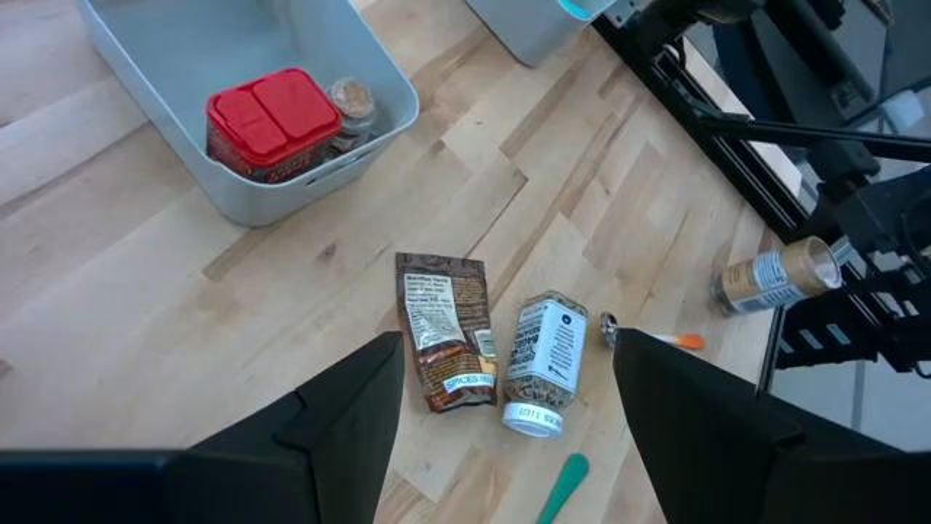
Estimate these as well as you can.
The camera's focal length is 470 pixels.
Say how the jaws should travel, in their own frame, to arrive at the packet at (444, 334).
30 mm left, then 111 mm down, then 215 mm forward
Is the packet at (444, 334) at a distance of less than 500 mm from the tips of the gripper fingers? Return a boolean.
True
